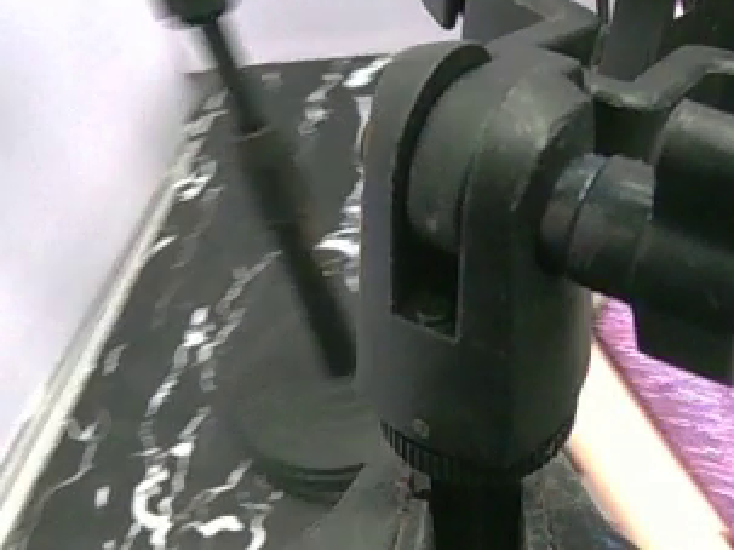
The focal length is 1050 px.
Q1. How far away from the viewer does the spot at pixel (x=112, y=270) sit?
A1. 25.7 in

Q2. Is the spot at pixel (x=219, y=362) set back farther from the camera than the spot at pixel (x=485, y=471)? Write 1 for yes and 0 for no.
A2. 1

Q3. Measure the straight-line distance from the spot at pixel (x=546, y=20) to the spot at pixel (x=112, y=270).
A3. 22.3 in

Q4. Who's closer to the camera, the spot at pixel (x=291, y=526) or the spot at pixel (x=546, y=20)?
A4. the spot at pixel (x=546, y=20)

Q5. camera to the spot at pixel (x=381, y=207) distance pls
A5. 3.6 in

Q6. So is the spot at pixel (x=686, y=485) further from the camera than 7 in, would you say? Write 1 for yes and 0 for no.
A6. 1

